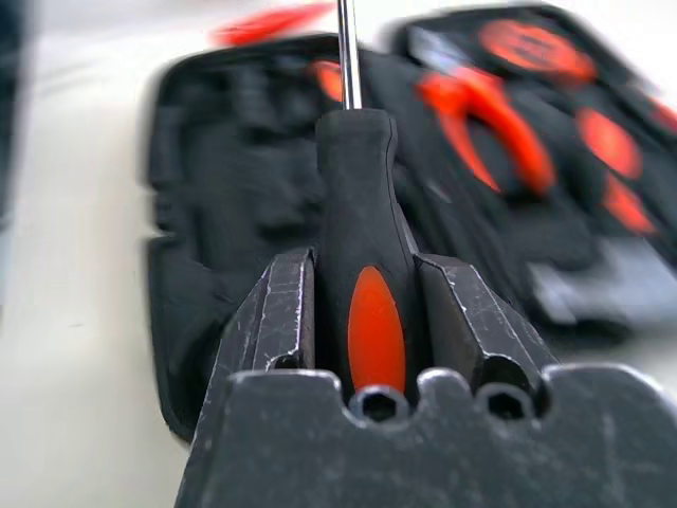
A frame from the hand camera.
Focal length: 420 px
In this image, the depth of the spot at pixel (409, 124) is roughly 0.232 m.
The depth of the spot at pixel (158, 368) is 0.165 m.
The scene depth at the spot at pixel (323, 339) is 0.081 m.
The difference in camera distance, the spot at pixel (471, 71) minus the spot at pixel (553, 203), is 0.051 m.
Measured from the camera, the spot at pixel (427, 288) is 0.082 m away.
The spot at pixel (427, 288) lies at a distance from the spot at pixel (471, 71) of about 0.223 m.
The spot at pixel (229, 107) lies at roughly 0.259 m from the camera.
